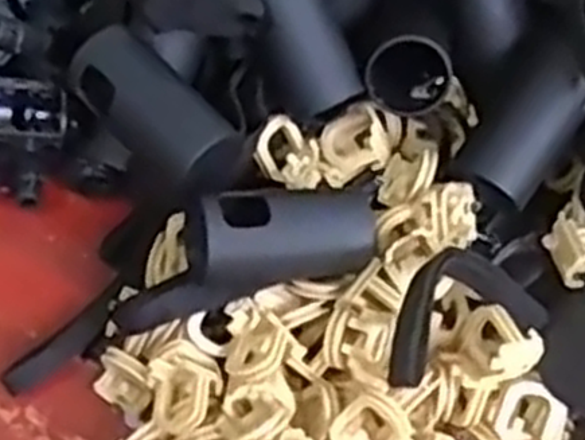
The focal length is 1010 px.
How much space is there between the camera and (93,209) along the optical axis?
1.345 ft

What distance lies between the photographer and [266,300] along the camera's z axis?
36.2 centimetres

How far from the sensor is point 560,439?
13.76 inches

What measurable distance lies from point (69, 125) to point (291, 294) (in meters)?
0.110

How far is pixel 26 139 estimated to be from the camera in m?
0.396

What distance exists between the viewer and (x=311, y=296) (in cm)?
36.4

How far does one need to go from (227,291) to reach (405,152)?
9.3 centimetres

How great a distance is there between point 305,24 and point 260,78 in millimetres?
27

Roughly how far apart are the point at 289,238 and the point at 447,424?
3.39 inches

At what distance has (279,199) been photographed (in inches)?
13.47

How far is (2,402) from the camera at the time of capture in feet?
1.213

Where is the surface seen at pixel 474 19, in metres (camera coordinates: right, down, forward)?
(0.068, -0.075, 0.378)

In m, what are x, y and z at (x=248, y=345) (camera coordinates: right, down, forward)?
(-0.016, 0.044, 0.355)

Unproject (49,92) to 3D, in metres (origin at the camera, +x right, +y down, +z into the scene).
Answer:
(-0.097, -0.051, 0.401)

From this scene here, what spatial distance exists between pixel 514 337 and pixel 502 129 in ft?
0.260

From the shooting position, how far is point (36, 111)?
402 mm

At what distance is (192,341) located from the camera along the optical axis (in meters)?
0.356
